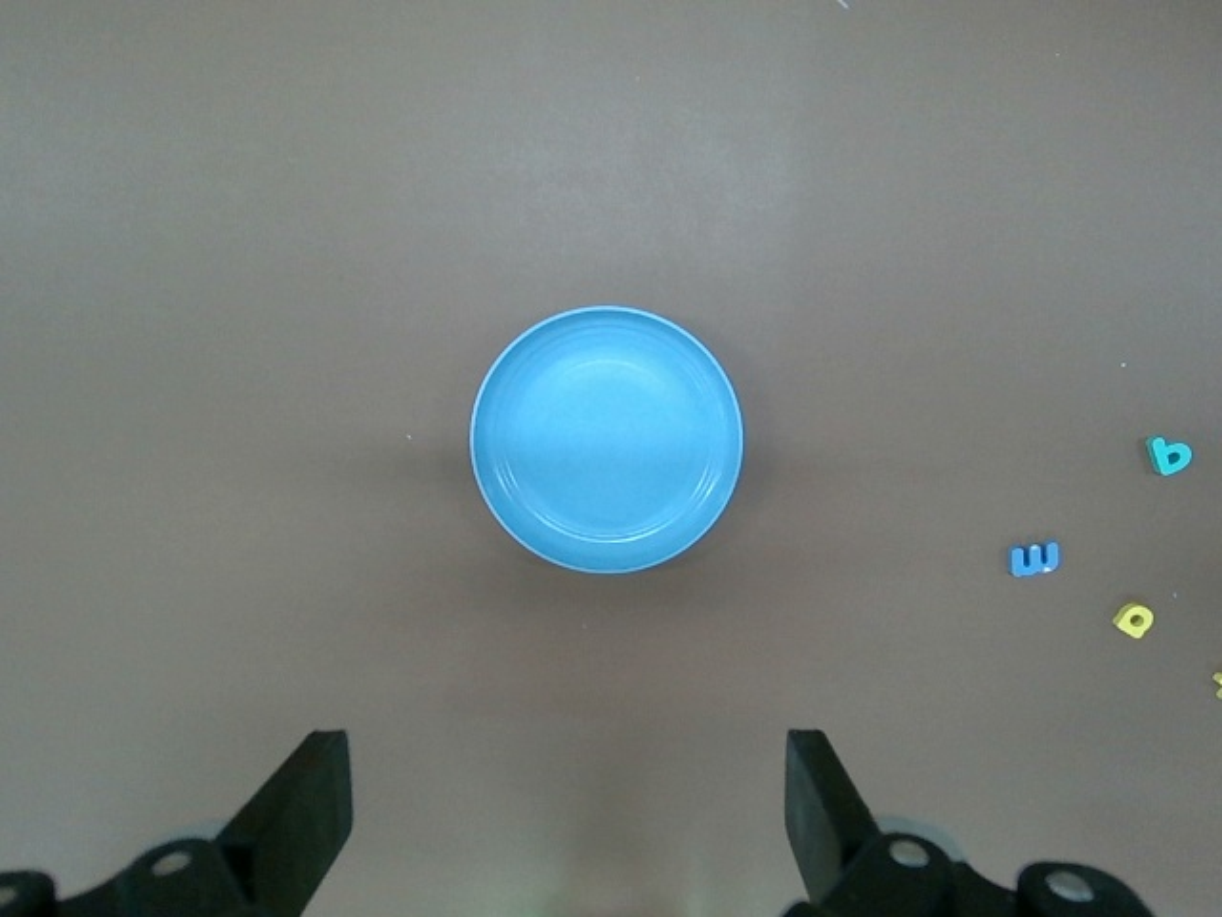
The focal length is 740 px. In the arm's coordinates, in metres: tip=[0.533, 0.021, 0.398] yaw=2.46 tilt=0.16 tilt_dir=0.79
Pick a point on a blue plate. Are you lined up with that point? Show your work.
Blue plate: at (608, 438)
Spot straight below the gripper: (611, 415)
Error right in the picture ~ -0.003 m
Error up in the picture ~ -0.018 m
Picture right, in the arm's axes = (cos(yaw), sin(yaw)) = (cos(2.46), sin(2.46)) = (-0.777, 0.630)
Picture up, in the arm's axes = (-sin(yaw), cos(yaw)) = (-0.630, -0.777)
Move = error right * picture right + error up * picture up = -0.003 * (-0.777, 0.630) + (-0.018) * (-0.630, -0.777) = (0.014, 0.012) m
New position = tip + move = (0.533, 0.021) + (0.014, 0.012) = (0.547, 0.033) m
Length of the move = sqrt(0.014**2 + 0.012**2) = 0.018 m
Lined up (within 0.02 m)? 0.018 < 0.02, so yes
